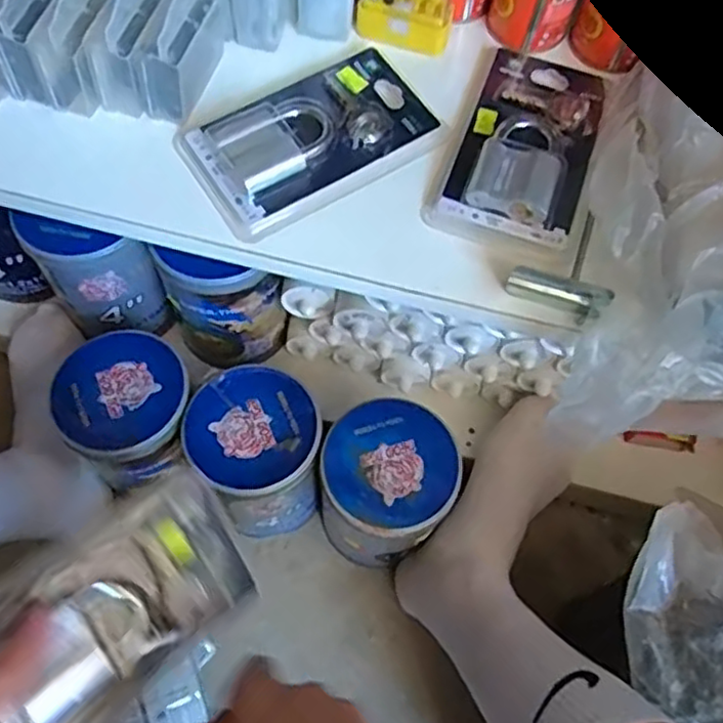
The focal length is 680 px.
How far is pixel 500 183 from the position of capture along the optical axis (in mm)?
403

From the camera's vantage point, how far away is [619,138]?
402 millimetres

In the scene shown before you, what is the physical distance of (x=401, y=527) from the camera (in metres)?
0.531

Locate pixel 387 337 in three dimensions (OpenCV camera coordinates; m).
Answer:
(0.024, -0.022, 0.629)

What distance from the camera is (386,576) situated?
0.668 m

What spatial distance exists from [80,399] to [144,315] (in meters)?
0.127

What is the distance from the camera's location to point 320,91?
1.446 ft

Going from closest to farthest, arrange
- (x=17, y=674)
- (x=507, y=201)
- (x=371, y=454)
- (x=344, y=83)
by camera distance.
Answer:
(x=17, y=674)
(x=507, y=201)
(x=344, y=83)
(x=371, y=454)

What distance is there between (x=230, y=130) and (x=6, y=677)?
317 millimetres

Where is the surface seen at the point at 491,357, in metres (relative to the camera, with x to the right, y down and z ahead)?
(0.119, -0.003, 0.623)

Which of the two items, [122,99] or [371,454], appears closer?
[122,99]

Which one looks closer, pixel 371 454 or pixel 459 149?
pixel 459 149

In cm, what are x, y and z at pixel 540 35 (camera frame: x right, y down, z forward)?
(12.2, -22.3, 46.2)

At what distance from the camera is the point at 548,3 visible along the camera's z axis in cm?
43.9

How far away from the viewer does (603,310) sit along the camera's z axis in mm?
374

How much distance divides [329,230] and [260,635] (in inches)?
16.55

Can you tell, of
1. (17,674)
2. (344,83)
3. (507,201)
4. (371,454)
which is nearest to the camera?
(17,674)

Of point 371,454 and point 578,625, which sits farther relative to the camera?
point 578,625

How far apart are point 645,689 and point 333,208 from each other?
38.0 centimetres

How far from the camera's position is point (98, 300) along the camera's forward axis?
610 millimetres

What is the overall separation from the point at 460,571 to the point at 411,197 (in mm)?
317

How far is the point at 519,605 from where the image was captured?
519mm

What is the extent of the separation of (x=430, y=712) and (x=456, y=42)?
566 mm
